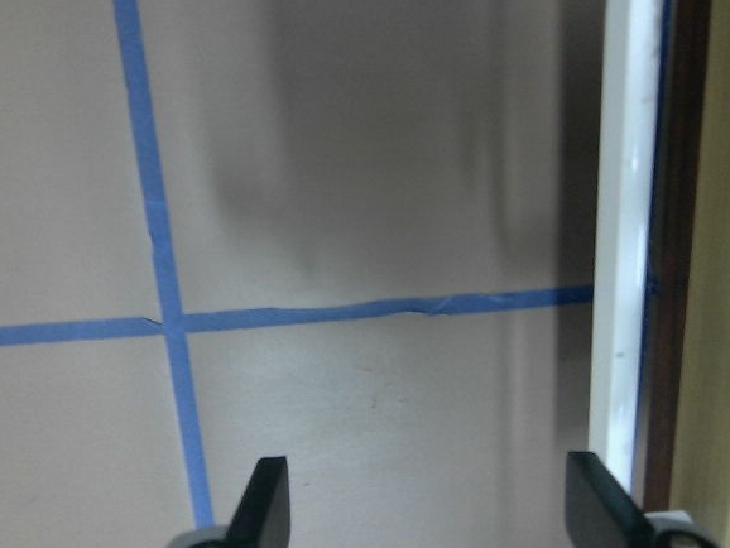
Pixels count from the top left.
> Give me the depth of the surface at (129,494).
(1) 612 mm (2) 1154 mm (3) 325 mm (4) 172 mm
(3)
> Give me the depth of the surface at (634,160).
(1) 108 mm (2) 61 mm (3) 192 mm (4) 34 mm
(3)
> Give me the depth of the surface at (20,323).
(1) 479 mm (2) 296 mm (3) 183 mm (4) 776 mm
(2)
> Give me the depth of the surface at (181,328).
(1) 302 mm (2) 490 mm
(1)
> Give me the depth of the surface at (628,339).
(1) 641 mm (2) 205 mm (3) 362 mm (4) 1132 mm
(2)
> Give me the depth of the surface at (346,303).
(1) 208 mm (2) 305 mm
(2)
